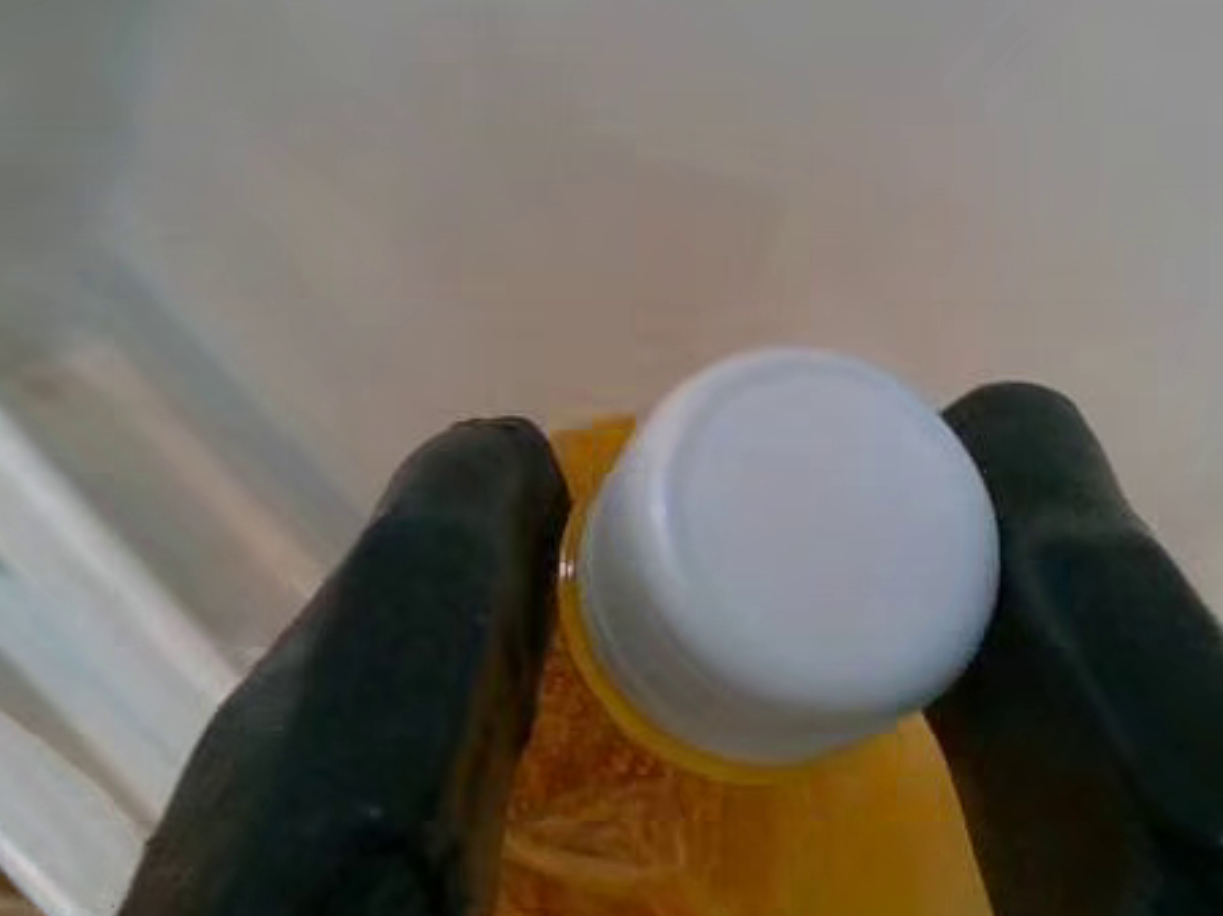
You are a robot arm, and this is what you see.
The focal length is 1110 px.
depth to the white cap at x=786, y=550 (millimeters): 73
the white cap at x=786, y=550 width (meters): 0.030
